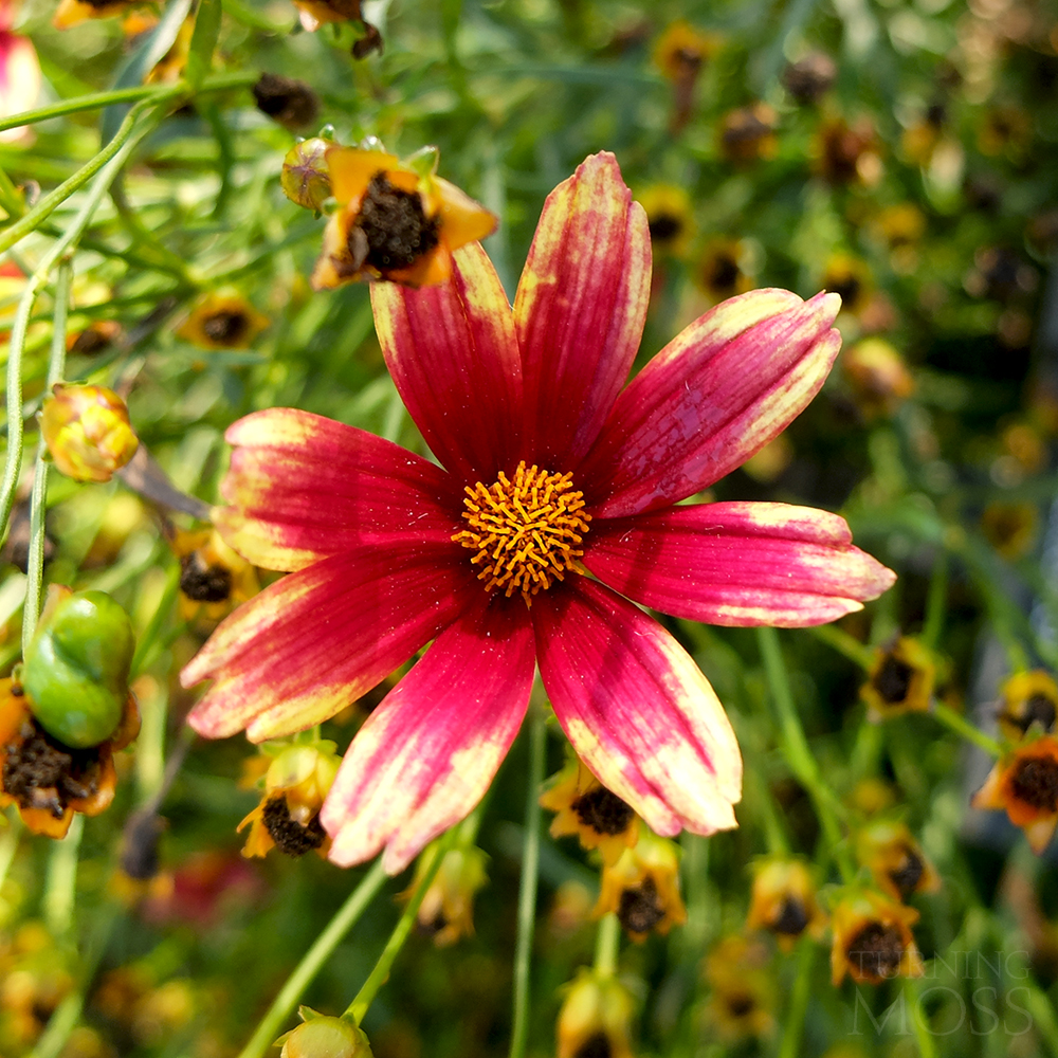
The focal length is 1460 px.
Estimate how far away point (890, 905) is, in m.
0.113
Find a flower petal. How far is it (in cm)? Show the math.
Position in the image: (581, 311)
Edges: (555, 470), (603, 152)
Size in pixels = √((603 - 555)² + (470 - 152)²) = 322 px
Physical size ≈ 2.1 cm
Depth = focal length · physical size / size in pixels = 1460 · 2.1 / 322 = 9.5 cm
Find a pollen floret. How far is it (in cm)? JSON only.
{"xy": [525, 529], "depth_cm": 10.3}
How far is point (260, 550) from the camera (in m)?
0.089
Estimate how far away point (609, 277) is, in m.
0.095
